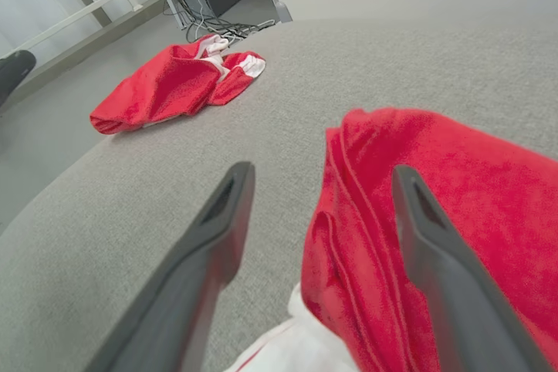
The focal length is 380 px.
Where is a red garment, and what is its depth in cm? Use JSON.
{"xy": [191, 78], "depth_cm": 38.7}
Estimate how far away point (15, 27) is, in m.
2.671
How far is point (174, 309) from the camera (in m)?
0.064
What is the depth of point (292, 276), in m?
0.194
